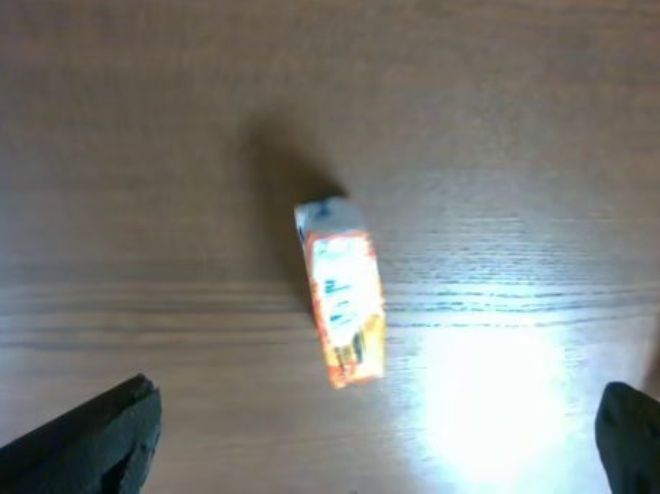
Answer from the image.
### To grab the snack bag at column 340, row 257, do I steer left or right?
left

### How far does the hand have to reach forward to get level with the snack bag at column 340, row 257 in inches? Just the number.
3.8

